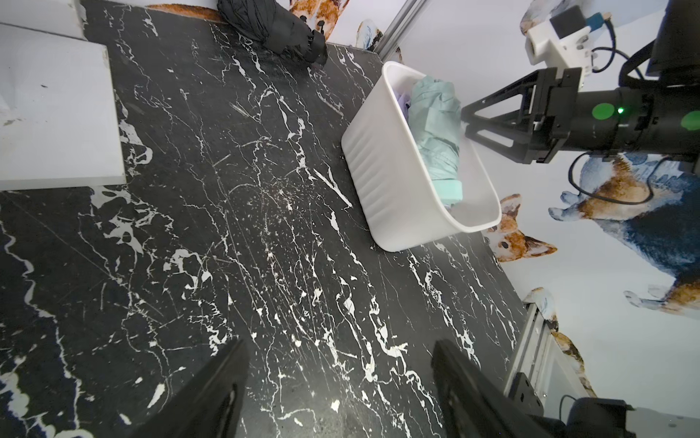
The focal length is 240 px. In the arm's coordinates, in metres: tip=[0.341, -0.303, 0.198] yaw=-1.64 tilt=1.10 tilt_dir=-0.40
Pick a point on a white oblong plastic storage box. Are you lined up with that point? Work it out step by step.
White oblong plastic storage box: at (409, 219)
Going straight down, the gripper lands at: (238, 361)
Offset right in the picture ~ 0.158 m
Offset up in the picture ~ 0.144 m
Picture right, in the arm's axes = (cos(yaw), sin(yaw)) = (cos(-1.64), sin(-1.64)) = (-0.069, -0.998)
Picture up, in the arm's axes = (-sin(yaw), cos(yaw)) = (0.998, -0.069)
Move = offset right * picture right + offset up * picture up = 0.158 * (-0.069, -0.998) + 0.144 * (0.998, -0.069) = (0.133, -0.168) m
New position = tip + move = (0.341, -0.303) + (0.133, -0.168) = (0.474, -0.471) m
Distance to move = sqrt(0.133**2 + (-0.168)**2) = 0.214 m
Lined up (within 0.02 m)? 0.214 >= 0.02, so no
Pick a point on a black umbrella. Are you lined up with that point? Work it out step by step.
Black umbrella: at (263, 22)
Going straight down, the gripper lands at: (238, 361)
Offset right in the picture ~ -0.058 m, ignoring height (the point only appears right of the landing spot because of the viewpoint)
Offset up in the picture ~ 0.407 m
Picture right, in the arm's axes = (cos(yaw), sin(yaw)) = (cos(-1.64), sin(-1.64)) = (-0.069, -0.998)
Picture up, in the arm's axes = (-sin(yaw), cos(yaw)) = (0.998, -0.069)
Move = offset right * picture right + offset up * picture up = -0.058 * (-0.069, -0.998) + 0.407 * (0.998, -0.069) = (0.410, 0.030) m
New position = tip + move = (0.341, -0.303) + (0.410, 0.030) = (0.751, -0.273) m
Distance to move = sqrt(0.410**2 + 0.030**2) = 0.411 m
Lined up (within 0.02 m)? 0.411 >= 0.02, so no
